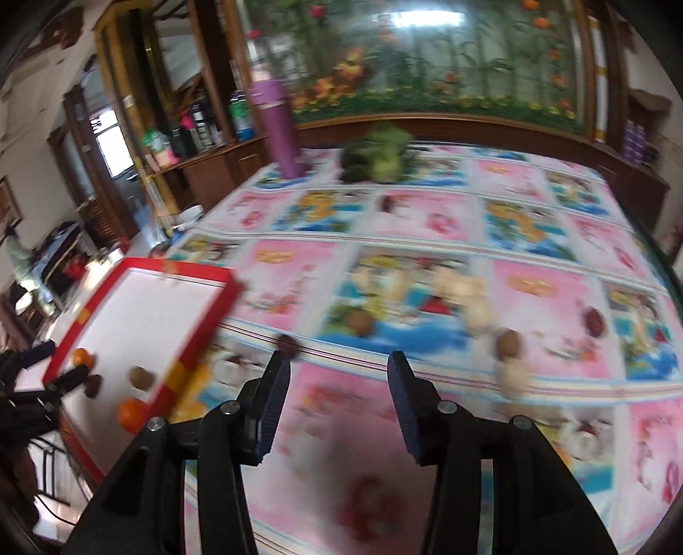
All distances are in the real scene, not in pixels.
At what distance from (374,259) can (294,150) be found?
0.342 meters

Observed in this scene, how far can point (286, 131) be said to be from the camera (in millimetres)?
439

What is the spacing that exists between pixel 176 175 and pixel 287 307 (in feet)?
6.928

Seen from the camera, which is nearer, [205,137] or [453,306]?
[453,306]

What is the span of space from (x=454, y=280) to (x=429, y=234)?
105 mm

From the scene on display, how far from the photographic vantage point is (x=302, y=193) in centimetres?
43.2

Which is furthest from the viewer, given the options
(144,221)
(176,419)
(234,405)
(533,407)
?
(144,221)

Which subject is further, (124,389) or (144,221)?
(144,221)

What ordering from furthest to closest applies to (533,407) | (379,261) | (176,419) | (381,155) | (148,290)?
(381,155), (148,290), (379,261), (176,419), (533,407)

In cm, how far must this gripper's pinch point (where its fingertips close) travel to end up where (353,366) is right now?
6.4

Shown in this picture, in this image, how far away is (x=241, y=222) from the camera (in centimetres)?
40.2

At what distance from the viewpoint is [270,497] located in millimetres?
125

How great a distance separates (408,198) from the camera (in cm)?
35.4

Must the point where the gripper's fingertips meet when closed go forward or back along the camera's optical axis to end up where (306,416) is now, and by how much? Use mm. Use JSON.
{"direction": "forward", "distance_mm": 37}

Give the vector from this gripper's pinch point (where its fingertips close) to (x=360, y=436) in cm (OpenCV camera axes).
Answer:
(1.3, 5.8, 2.1)

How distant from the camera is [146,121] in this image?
1.268 metres

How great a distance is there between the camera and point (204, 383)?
0.198 m

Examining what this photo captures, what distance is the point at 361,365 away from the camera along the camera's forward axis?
189 millimetres

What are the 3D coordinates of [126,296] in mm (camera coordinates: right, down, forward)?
(-313, 11, 297)

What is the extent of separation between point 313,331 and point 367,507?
145 mm

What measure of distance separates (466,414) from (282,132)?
20.69 inches

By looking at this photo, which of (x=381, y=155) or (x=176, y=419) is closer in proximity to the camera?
(x=176, y=419)

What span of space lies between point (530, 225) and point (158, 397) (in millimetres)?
442

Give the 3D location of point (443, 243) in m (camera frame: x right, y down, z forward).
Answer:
(0.114, -0.050, 0.269)

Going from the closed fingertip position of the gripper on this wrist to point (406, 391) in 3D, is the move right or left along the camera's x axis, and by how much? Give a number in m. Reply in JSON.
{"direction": "right", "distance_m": 0.024}

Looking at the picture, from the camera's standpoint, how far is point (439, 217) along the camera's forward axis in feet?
1.007

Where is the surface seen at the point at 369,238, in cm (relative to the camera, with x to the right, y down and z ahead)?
(3.6, -5.8, 29.8)
